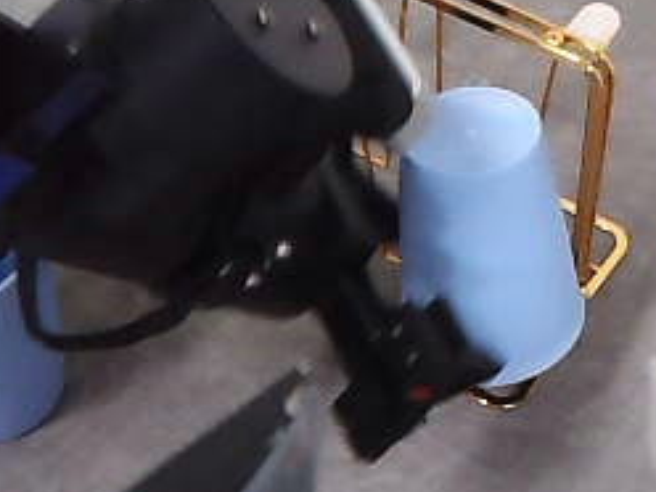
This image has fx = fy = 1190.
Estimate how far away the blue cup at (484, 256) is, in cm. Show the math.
True span ≈ 11.4 cm
Endpoints: (446, 90), (514, 384)
Span in the image = √((514 − 446)² + (384 − 90)²) = 302 px
Depth = focal length × true span / span in the image = 1190 × 11.4 / 302 = 44.9 cm
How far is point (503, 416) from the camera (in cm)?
54.2
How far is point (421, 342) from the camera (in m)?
0.39
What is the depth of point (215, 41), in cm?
31.4
